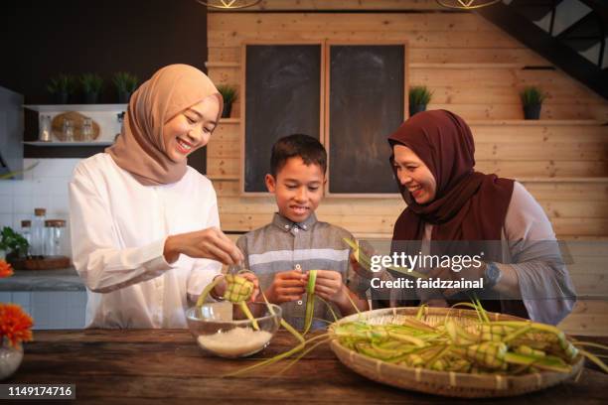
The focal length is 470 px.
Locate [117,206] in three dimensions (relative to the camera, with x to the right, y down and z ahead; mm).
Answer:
(-687, 16, 1720)

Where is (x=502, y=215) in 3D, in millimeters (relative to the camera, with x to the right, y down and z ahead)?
(701, 47, 1649)

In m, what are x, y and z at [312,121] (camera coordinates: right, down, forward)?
(0.07, -0.65, 3.75)

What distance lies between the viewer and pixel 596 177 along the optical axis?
378 cm

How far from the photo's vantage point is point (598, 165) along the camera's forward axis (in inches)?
150

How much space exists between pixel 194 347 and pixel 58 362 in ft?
1.02

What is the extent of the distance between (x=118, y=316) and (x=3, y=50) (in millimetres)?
3302

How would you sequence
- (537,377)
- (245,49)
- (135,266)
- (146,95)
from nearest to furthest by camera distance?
(537,377) < (135,266) < (146,95) < (245,49)

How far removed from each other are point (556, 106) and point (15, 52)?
451 centimetres

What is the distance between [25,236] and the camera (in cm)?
373

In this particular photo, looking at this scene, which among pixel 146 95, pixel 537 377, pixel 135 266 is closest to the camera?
pixel 537 377

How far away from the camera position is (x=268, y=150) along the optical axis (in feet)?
12.3

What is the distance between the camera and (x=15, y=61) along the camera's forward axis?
3893 millimetres

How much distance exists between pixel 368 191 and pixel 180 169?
2.13m

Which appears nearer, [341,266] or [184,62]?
[341,266]

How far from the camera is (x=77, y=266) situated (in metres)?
1.56

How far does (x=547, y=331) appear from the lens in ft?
3.09

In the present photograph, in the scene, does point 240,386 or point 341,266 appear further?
point 341,266

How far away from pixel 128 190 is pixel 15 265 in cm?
224

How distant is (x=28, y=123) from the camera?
386cm

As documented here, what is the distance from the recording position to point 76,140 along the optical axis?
371 cm

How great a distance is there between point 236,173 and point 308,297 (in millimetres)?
2591

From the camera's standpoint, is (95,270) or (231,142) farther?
(231,142)
